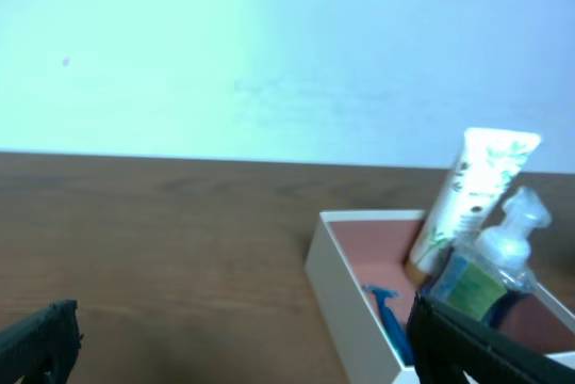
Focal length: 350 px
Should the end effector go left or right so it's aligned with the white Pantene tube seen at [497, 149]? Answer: right
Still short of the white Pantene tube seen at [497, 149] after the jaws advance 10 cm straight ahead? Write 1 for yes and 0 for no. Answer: 1
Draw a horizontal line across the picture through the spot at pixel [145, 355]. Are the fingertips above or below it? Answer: above
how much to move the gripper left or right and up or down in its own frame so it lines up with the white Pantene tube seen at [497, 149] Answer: right: 26.1 cm; down: 4.0 cm
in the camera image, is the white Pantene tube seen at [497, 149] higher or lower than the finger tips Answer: higher
